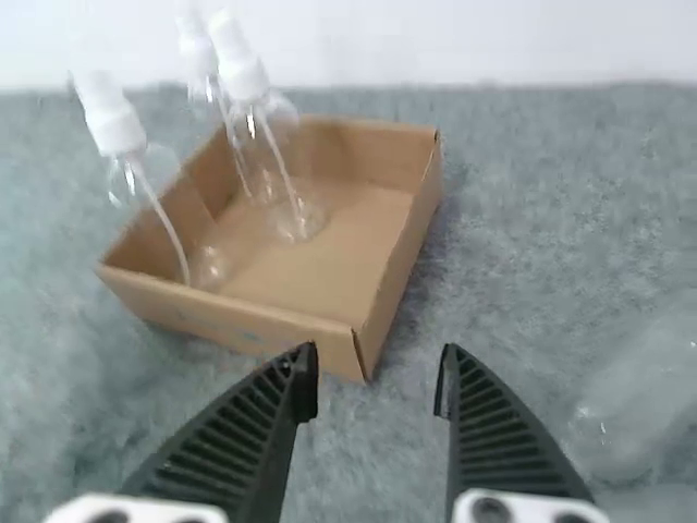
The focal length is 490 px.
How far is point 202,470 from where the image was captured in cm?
8.5

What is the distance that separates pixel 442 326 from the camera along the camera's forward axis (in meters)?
0.291

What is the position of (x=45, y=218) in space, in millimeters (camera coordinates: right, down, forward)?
(-259, -36, 406)

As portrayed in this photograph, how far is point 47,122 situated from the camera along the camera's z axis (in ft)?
1.675

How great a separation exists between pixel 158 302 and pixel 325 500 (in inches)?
5.59

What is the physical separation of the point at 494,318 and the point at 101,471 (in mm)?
232

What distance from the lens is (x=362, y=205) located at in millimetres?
363

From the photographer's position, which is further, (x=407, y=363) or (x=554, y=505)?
(x=407, y=363)

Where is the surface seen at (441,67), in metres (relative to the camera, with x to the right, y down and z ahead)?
(0.074, -0.175, 0.440)

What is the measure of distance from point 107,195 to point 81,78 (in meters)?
0.203

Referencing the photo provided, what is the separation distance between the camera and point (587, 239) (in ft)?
1.039

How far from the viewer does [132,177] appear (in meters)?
0.263

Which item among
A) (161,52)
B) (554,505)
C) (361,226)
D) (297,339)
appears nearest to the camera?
(554,505)

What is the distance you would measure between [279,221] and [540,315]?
0.184m

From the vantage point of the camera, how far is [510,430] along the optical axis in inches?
3.69

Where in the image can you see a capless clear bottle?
(644, 403)

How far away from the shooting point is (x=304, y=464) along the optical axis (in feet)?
0.820

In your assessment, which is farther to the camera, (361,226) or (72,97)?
(72,97)
